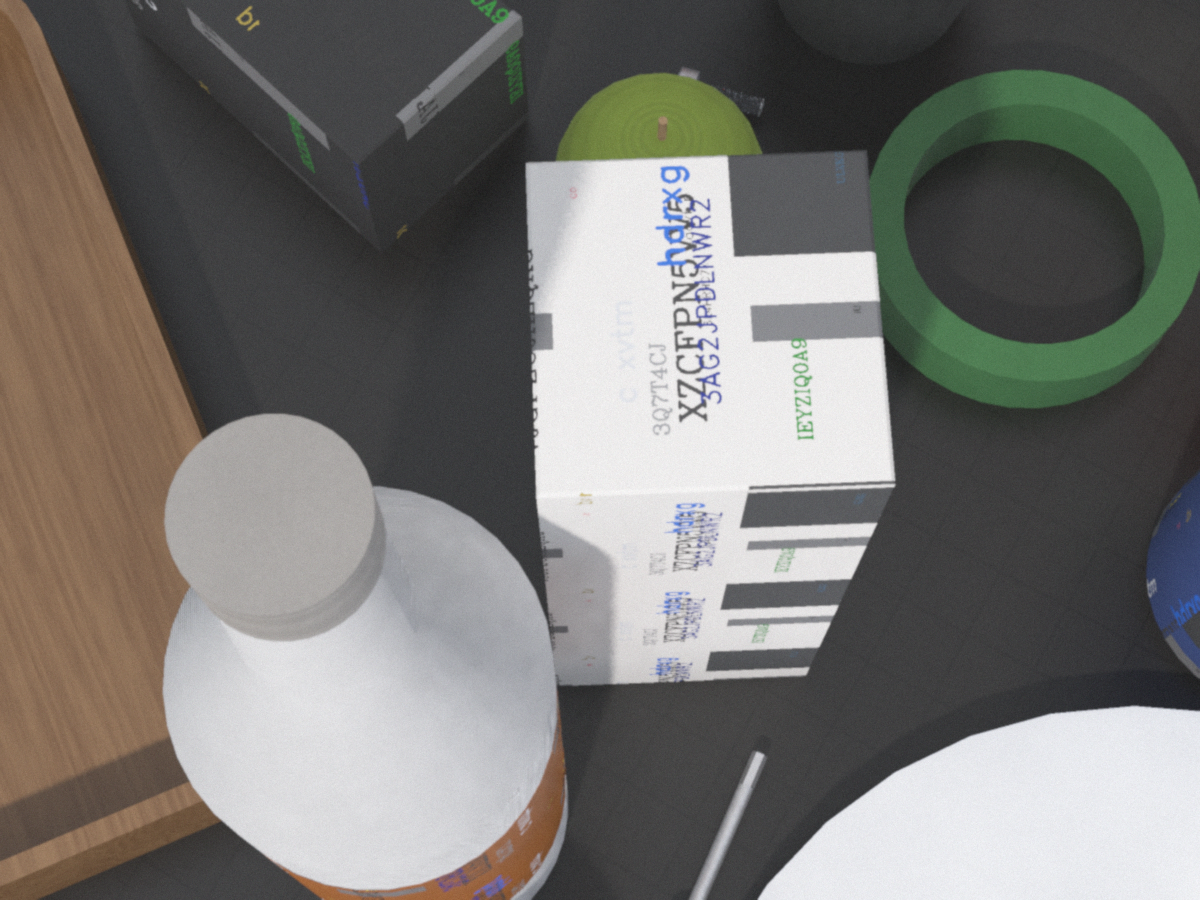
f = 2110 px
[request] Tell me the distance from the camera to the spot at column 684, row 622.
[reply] around 52.6 cm
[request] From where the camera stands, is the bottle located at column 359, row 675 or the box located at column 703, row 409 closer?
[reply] the bottle
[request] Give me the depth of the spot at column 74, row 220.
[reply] around 63.8 cm
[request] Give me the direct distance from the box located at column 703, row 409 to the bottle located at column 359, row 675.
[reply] around 10.5 cm
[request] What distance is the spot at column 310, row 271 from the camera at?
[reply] around 63.6 cm
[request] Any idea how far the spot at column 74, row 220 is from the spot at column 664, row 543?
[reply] around 26.9 cm
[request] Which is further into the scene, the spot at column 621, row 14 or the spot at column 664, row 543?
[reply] the spot at column 621, row 14
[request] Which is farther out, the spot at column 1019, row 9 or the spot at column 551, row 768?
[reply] the spot at column 1019, row 9
